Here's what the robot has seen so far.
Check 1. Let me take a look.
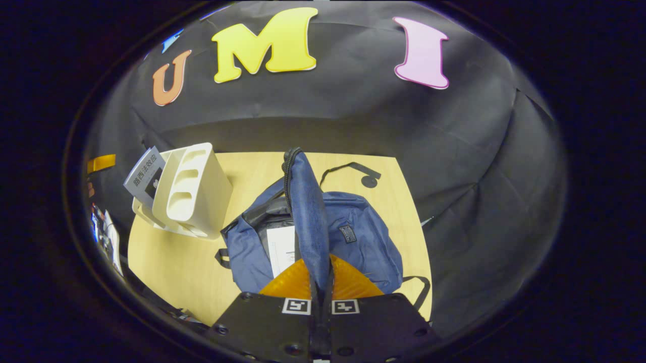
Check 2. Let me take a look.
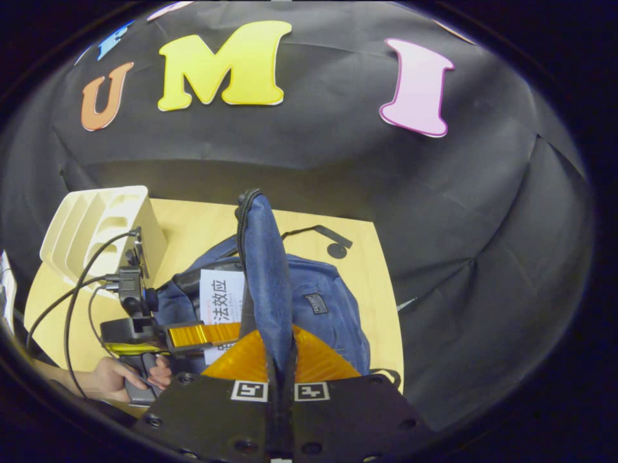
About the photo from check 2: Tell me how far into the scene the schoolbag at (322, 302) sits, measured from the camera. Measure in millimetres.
It's about 380 millimetres away.
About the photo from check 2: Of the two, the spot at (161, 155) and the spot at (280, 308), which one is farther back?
It would be the spot at (161, 155).
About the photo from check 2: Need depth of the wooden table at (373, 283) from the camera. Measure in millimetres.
About 506 millimetres from the camera.
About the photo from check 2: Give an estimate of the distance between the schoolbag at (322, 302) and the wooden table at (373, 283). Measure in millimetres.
Around 188 millimetres, point to point.
